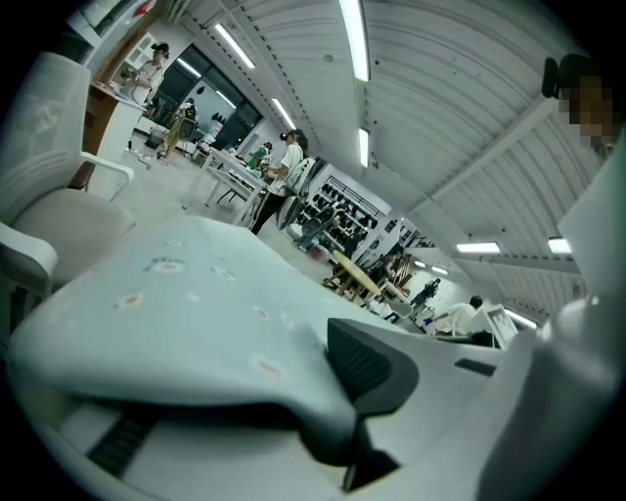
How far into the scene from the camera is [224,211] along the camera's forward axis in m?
2.099

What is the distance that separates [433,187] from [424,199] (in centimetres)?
57.4

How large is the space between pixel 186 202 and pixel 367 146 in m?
3.021

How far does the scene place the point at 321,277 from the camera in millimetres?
2740

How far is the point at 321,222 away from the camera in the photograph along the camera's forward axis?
124.90 inches

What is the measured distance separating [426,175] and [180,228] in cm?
348.8

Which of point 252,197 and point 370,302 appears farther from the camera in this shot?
point 370,302

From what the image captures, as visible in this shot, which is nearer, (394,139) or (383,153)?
(394,139)

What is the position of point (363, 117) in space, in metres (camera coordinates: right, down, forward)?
(0.913, -2.368, 2.054)

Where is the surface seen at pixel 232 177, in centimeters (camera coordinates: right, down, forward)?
(-104.3, -92.5, 166.1)

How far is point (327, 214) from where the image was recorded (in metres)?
3.205

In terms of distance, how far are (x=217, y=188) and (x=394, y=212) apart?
4.437 m

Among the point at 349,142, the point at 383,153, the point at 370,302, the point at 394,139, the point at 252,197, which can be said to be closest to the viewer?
the point at 252,197

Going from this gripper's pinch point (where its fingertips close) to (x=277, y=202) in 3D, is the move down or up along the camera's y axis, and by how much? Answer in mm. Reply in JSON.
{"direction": "up", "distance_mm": 547}

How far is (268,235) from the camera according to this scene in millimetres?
2683

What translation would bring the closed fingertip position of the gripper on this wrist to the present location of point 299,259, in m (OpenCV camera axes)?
(-0.255, 0.156, 2.661)

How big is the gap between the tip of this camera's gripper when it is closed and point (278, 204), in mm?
1531

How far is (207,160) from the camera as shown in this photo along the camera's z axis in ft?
4.085

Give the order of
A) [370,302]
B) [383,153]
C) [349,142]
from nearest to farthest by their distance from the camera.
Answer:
1. [370,302]
2. [383,153]
3. [349,142]

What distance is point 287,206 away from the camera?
143.1 cm

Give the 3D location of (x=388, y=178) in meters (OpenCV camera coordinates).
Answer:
(2.018, -1.869, 3.437)

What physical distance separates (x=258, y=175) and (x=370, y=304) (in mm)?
2003

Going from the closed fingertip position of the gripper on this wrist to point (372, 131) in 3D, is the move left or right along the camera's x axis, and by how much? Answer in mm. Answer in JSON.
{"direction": "right", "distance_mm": 1157}

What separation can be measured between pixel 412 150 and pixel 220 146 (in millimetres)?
4655

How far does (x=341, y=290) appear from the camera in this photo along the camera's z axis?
1.215 meters

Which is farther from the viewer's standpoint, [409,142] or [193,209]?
[409,142]

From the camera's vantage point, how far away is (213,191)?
5.812 ft
